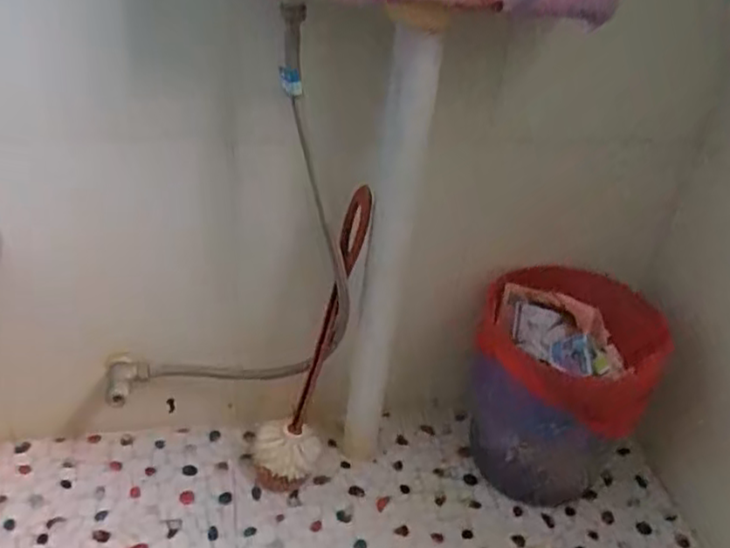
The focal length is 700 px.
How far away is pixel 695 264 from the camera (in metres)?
0.89

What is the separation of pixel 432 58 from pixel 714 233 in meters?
0.47

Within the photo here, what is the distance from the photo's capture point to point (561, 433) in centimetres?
94.9

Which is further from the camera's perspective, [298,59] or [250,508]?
[250,508]

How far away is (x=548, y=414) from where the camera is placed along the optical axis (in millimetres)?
946

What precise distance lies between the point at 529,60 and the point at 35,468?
786 millimetres

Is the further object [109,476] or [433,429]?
[433,429]

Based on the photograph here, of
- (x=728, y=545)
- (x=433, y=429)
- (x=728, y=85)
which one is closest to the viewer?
(x=728, y=85)

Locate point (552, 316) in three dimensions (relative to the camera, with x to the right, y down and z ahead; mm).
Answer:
(227, 51, 843)

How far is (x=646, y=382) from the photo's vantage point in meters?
0.94

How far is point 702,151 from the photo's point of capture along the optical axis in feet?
2.73

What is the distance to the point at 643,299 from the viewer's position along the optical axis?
35.50 inches

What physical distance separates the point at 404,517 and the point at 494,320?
0.28 m

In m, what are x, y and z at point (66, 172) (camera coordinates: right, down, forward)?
(-0.288, -0.098, 0.672)

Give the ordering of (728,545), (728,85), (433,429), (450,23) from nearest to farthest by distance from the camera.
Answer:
(450,23)
(728,85)
(728,545)
(433,429)

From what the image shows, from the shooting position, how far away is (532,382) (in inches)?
36.48

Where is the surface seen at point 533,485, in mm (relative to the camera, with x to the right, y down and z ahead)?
(228, 286, 939)

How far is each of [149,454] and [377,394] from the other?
32.0cm

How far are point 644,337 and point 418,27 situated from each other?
0.54 meters

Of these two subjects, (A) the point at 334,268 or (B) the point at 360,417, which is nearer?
(A) the point at 334,268

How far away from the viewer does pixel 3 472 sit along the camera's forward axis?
898 millimetres

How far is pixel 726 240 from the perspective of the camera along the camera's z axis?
2.882 feet

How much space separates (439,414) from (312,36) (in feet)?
1.94
